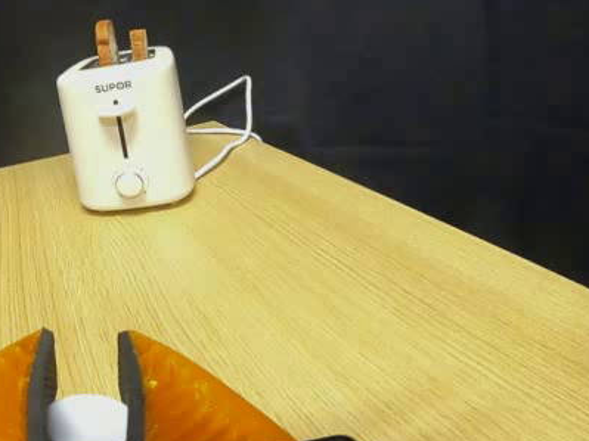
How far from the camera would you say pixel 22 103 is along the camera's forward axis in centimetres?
56.8

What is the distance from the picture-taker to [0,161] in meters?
0.599

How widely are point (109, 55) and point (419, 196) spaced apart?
56.9 centimetres

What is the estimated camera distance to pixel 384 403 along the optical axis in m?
0.241

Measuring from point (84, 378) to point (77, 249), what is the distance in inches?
7.28

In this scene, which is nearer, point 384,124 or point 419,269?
point 419,269

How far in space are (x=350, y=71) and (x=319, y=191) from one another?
0.334 m

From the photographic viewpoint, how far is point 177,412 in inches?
4.37

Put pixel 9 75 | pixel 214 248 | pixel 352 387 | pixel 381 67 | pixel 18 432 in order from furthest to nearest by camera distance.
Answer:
pixel 381 67 → pixel 9 75 → pixel 214 248 → pixel 352 387 → pixel 18 432

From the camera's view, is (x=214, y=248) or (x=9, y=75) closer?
(x=214, y=248)

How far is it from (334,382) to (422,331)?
73 millimetres

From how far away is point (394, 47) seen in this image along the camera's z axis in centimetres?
69.4

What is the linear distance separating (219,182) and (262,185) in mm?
54

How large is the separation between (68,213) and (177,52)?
356mm

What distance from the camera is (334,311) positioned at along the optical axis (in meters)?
0.319

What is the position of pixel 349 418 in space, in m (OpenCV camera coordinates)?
(0.042, 0.119, 0.233)

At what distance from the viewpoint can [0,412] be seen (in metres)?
0.092

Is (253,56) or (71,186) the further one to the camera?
(253,56)

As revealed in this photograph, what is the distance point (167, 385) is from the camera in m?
0.123

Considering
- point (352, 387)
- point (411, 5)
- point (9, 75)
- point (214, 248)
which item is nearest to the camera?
point (352, 387)

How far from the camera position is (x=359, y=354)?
27.9 centimetres

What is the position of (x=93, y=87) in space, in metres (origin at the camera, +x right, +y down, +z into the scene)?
(-0.188, -0.144, 0.395)

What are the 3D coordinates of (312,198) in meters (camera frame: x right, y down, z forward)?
(0.018, -0.025, 0.487)
